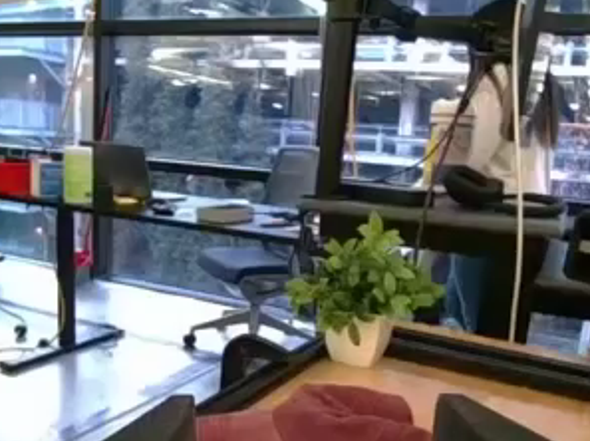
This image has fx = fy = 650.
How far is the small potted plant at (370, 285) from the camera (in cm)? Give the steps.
True size: about 12.3 cm
Edge pixels: (323, 331), (400, 257)
Size in pixels = sqrt((400 - 323)^2 + (331 - 257)^2) = 107 px
Distance = focal length * true size / size in pixels = 650 * 12.3 / 107 = 74.7 cm
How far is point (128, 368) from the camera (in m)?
3.004
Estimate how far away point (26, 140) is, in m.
4.370
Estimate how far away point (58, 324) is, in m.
3.317
